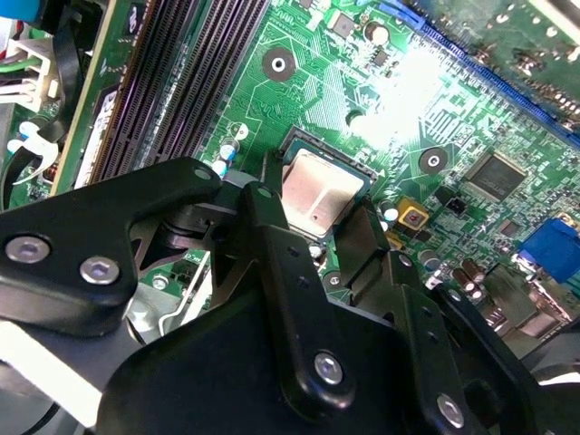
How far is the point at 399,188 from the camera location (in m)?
0.158

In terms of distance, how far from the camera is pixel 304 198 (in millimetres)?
149

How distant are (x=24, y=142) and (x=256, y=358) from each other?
0.126m

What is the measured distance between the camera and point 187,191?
0.097 m

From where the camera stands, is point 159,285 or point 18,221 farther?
point 159,285

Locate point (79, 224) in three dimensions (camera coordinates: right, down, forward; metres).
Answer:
(-0.043, 0.002, 0.072)

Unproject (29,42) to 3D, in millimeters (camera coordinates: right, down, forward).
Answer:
(-79, -53, 108)

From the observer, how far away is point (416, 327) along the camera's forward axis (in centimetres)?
8.7

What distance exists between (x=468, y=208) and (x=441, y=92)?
0.057m

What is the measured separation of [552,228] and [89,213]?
7.32 inches

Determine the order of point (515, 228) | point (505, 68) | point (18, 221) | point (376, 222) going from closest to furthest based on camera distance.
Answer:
point (18, 221)
point (505, 68)
point (376, 222)
point (515, 228)

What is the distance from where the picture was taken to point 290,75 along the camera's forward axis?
0.133 m

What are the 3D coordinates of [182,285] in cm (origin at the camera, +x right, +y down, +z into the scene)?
(-5.2, 3.4, 17.4)

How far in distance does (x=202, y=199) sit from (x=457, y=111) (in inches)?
4.14

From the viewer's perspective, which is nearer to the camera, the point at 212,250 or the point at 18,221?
the point at 18,221

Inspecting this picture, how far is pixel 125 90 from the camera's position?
0.127 metres

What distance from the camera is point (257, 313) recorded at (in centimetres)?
7.5

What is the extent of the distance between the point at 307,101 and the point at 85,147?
0.263ft

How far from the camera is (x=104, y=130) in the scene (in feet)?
0.418

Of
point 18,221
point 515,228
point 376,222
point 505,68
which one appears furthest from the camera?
point 515,228

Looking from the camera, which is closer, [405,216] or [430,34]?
[430,34]

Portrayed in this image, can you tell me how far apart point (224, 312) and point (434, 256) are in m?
0.129

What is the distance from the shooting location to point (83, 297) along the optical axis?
0.197 feet
